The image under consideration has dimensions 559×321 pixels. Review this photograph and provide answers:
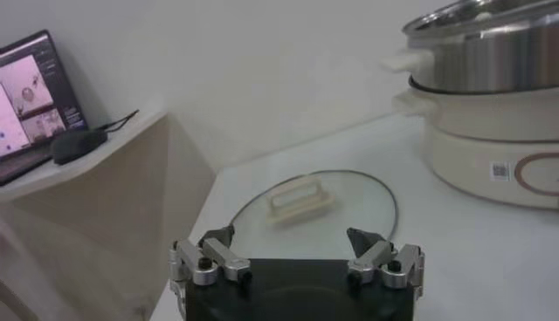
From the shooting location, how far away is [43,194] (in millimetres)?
843

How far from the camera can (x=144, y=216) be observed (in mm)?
861

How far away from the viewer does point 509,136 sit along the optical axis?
0.983 feet

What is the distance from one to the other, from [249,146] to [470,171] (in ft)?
1.694

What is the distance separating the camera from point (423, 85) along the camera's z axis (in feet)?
1.212

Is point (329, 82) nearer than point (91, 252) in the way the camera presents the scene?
Yes

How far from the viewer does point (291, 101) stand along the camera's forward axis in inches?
27.76

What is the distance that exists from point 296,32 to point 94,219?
798 millimetres

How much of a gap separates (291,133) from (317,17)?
27.2cm

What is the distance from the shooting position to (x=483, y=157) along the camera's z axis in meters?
0.332

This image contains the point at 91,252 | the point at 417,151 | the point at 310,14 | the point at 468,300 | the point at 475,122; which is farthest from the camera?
the point at 91,252

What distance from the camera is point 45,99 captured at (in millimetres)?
671

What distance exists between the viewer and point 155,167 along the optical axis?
2.600ft

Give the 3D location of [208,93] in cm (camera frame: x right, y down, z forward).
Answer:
(-17.8, -16.7, 70.5)

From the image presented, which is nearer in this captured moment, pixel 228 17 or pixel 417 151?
pixel 417 151

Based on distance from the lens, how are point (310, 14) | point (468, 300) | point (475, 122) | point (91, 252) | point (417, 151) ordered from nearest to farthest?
point (468, 300)
point (475, 122)
point (417, 151)
point (310, 14)
point (91, 252)

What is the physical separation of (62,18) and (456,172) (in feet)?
2.785

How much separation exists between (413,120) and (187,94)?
533 millimetres

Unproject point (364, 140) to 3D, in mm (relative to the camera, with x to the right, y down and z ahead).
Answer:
(185, -48, 632)

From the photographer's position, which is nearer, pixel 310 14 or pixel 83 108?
pixel 310 14

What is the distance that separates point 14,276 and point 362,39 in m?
1.250

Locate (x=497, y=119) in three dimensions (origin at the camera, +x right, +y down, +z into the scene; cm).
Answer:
(22.7, -4.5, 29.8)

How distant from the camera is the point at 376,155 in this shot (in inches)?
21.90
